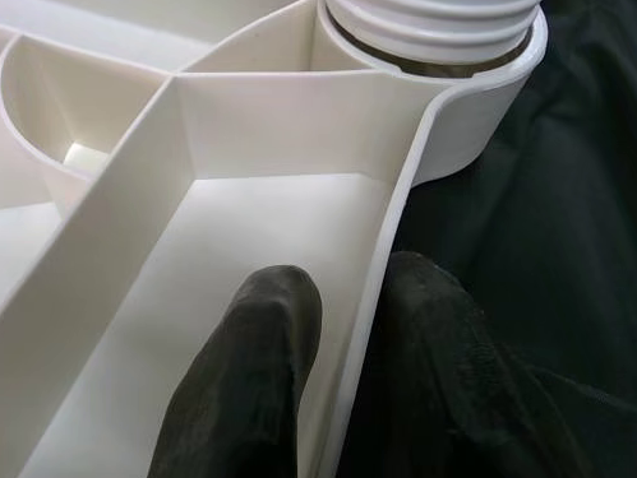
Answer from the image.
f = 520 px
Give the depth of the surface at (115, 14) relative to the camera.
19.8 centimeters

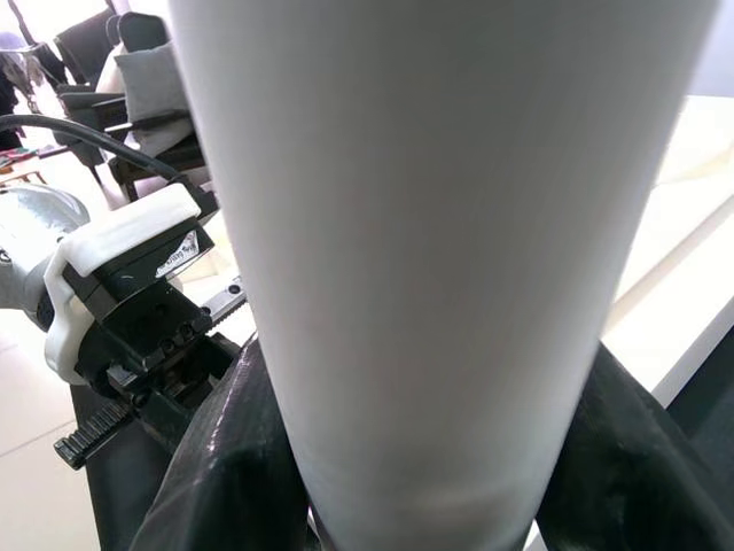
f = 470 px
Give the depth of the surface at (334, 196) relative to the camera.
4.6 centimeters

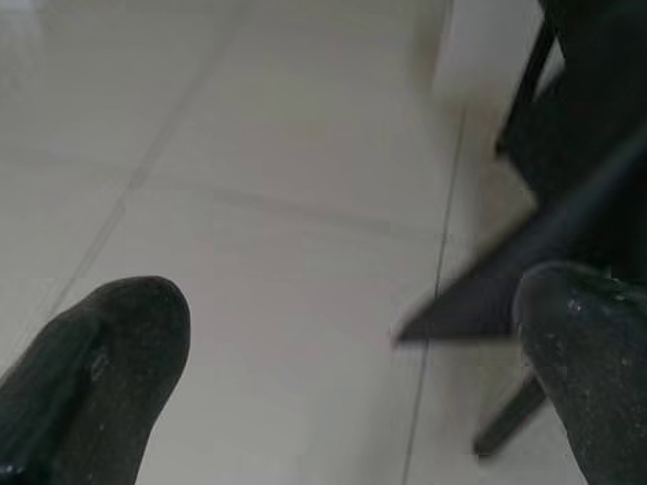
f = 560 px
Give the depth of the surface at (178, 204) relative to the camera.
92.9 centimeters

